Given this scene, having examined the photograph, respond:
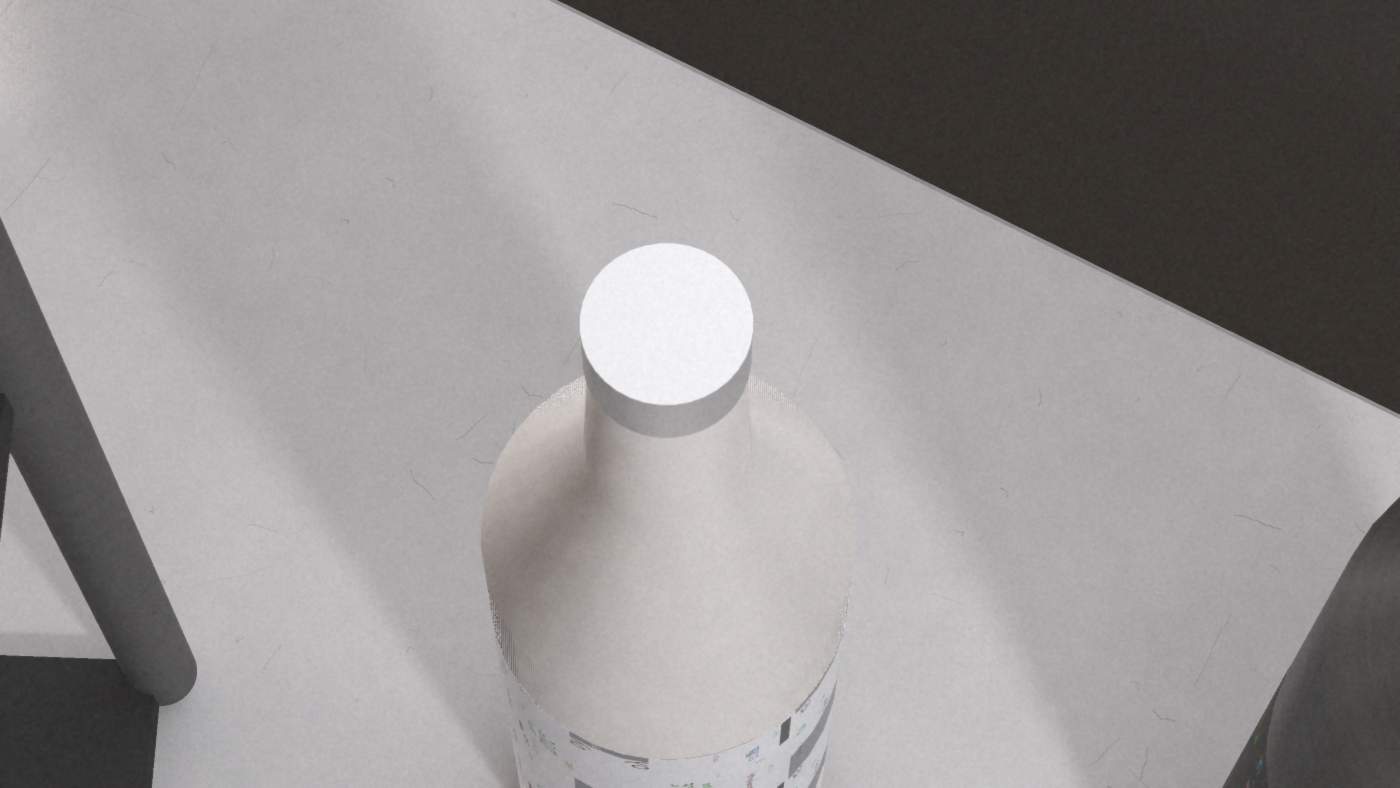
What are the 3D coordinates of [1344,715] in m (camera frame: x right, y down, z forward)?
(0.119, 0.060, 0.683)

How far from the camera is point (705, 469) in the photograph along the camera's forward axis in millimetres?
669

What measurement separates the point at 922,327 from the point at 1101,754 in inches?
4.80

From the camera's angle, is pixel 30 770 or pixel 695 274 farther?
pixel 30 770

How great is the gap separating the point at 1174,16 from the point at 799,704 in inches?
26.03

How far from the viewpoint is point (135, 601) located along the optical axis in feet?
2.78

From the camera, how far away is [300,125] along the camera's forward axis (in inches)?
38.58

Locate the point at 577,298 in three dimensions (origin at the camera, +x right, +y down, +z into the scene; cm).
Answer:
(-3.2, -2.5, 96.3)

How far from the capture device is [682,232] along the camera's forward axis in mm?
970

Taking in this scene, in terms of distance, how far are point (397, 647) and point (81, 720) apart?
3.17 inches

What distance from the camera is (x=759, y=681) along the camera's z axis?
73.2 centimetres

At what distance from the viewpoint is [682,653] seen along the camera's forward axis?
719 millimetres

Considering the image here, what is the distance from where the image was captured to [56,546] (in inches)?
36.96

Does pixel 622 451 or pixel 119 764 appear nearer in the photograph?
pixel 622 451

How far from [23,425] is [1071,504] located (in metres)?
0.31

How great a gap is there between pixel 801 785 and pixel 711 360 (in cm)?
23.3

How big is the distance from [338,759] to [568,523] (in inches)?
9.16

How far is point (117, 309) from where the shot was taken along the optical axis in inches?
37.85

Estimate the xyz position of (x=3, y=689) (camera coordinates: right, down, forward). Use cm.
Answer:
(-17.3, 7.3, 91.5)

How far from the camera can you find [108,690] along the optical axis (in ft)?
3.00
